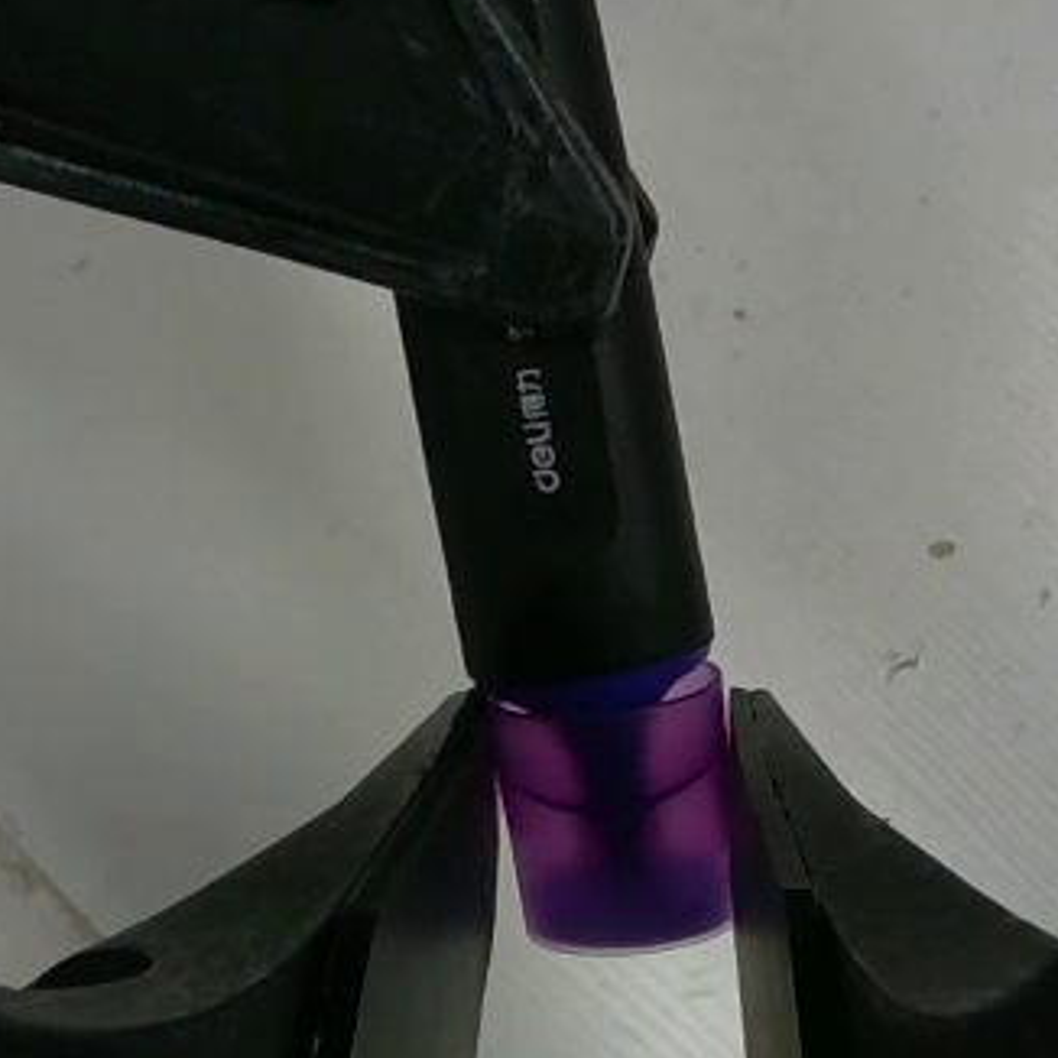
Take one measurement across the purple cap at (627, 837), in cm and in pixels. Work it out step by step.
Physical size ~ 2.7 cm
Edge pixels: (606, 713), (647, 949)
Size in pixels = sqrt((647 - 606)**2 + (949 - 713)**2) = 240 px
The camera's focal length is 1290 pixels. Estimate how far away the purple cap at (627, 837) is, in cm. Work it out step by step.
Distance = focal length * physical size / size in pixels = 1290 * 2.7 / 240 = 14.5 cm
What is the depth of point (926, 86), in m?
0.29
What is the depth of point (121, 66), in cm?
11.3
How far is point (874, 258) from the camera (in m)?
0.29
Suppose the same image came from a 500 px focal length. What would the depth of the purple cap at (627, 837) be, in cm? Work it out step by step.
Distance = focal length * physical size / size in pixels = 500 * 2.7 / 240 = 5.6 cm
